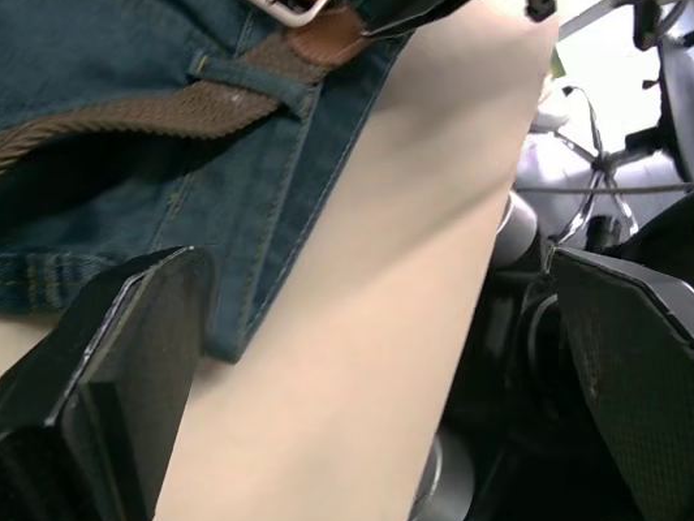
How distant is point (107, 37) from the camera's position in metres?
0.183

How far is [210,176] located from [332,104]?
68 mm

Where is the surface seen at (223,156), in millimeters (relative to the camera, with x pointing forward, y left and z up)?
(196, 48, 40)

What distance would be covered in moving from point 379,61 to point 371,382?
0.149m

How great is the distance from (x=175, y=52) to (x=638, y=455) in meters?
0.198

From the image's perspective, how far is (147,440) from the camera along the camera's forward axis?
0.069 metres

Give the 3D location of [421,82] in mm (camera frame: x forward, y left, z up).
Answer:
(269, -39, 95)

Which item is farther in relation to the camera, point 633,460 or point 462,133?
point 462,133

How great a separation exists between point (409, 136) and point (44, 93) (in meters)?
0.161

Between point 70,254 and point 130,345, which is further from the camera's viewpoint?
point 70,254

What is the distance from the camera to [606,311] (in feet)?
0.271

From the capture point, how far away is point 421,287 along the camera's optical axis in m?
0.248

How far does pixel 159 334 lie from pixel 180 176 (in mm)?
127

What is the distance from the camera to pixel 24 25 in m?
0.170

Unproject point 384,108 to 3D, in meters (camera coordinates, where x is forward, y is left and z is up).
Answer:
(0.253, -0.018, 0.076)

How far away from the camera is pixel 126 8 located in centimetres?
18.9

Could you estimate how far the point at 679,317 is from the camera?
0.068m

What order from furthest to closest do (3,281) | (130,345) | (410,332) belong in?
(410,332) → (3,281) → (130,345)

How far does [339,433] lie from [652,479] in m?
0.155

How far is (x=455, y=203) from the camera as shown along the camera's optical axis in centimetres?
27.2

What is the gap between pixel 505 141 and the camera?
30.5 cm

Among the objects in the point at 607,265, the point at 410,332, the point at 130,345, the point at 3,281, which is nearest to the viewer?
the point at 130,345

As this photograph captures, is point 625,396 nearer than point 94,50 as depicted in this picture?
Yes
